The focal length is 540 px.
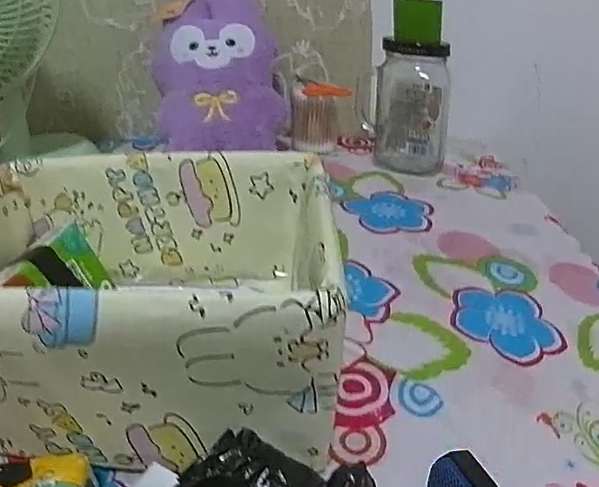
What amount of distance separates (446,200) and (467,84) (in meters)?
0.241

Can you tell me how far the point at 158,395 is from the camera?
185mm

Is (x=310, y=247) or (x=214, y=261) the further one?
(x=214, y=261)

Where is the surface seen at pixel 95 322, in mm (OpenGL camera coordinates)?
(-67, -26, -167)

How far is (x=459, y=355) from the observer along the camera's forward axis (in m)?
0.299

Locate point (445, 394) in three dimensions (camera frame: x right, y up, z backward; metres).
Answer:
(0.079, -0.077, -0.270)

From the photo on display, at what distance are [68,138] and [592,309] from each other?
0.584m

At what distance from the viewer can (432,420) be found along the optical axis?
253 mm

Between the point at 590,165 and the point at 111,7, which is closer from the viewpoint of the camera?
the point at 111,7

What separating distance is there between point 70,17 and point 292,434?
1.978 ft

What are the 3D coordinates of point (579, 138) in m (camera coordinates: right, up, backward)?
(0.406, 0.157, -0.687)

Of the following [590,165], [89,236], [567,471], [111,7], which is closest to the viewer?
[567,471]

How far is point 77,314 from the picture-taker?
166 millimetres

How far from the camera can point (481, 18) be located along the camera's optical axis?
61.7 centimetres

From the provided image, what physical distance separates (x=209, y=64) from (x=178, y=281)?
0.295m

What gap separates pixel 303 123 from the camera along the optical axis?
1.957 ft

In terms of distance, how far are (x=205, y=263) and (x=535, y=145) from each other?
560mm

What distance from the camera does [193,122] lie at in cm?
53.0

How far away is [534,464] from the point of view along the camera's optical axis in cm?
22.7

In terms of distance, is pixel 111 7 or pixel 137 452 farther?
pixel 111 7

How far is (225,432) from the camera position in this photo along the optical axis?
192mm

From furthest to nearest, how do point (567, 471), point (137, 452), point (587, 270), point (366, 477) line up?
1. point (587, 270)
2. point (567, 471)
3. point (137, 452)
4. point (366, 477)

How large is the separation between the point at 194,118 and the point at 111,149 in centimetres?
16.2
